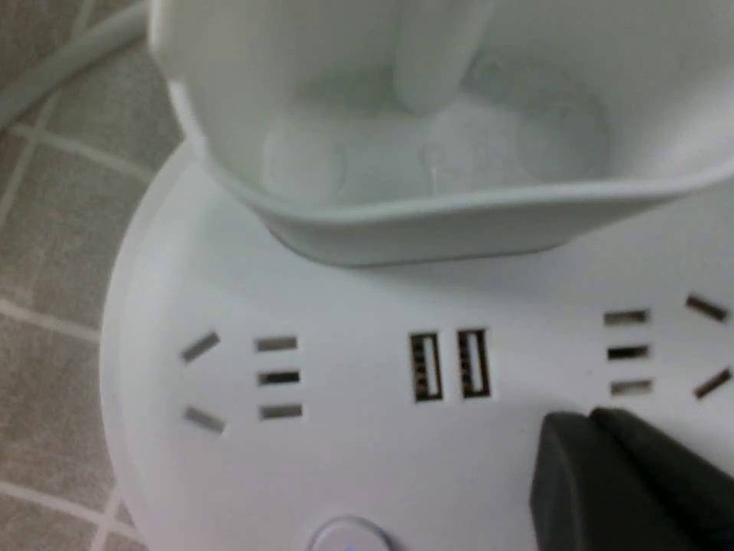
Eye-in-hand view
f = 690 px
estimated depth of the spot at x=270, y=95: 121 millimetres
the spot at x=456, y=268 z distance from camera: 127 millimetres
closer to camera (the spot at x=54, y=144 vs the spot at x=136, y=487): the spot at x=136, y=487
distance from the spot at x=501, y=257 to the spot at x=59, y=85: 103 millimetres
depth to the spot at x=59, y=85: 152 millimetres
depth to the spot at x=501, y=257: 128 millimetres
